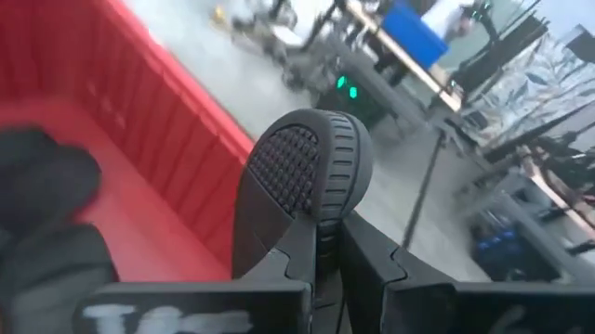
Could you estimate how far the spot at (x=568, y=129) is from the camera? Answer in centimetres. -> 284.6 cm
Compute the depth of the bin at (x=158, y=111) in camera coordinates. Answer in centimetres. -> 37.2 cm
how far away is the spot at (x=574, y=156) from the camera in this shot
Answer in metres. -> 2.750 m
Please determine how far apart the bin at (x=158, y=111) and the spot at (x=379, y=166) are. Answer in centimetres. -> 260.1 cm
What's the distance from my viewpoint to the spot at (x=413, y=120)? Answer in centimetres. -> 266.6 cm
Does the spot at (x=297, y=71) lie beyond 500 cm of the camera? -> No
